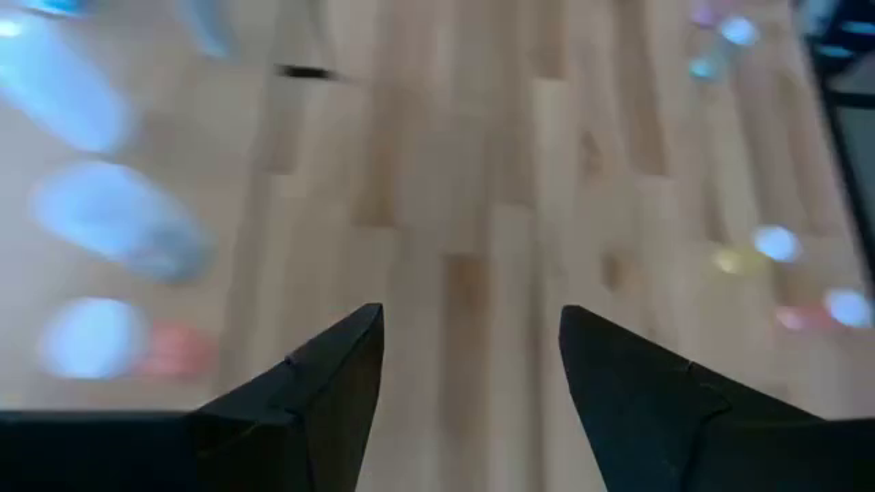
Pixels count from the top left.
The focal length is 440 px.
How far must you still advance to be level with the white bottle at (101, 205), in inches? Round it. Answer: ~4 in
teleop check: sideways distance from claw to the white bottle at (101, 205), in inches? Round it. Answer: left by 6 in
